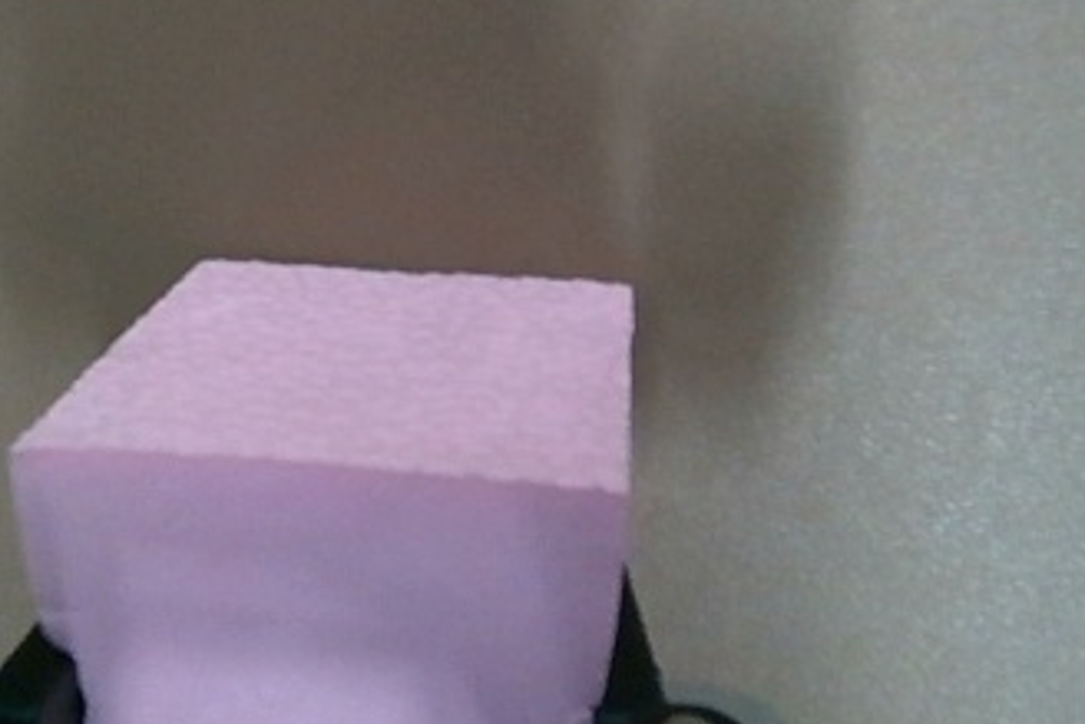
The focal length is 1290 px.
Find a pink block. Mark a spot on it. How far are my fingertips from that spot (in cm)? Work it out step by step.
Where the fingertips would meet: at (353, 660), depth ≈ 16.4 cm
Pink block: at (325, 510), depth ≈ 11.6 cm
Ahead = object depth − fingertip depth = 11.6 − 16.4 = -4.8 cm
Right of the fingertips ≈ 0.1 cm
Down from the fingertips ≈ -3.2 cm
Straight-line distance = √(ahead² + right² + down²) = √((-4.8)² + 0.1² + (-3.2)²) = 5.8 cm
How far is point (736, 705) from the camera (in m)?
0.177
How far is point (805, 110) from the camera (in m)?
0.160
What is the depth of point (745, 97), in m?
0.161
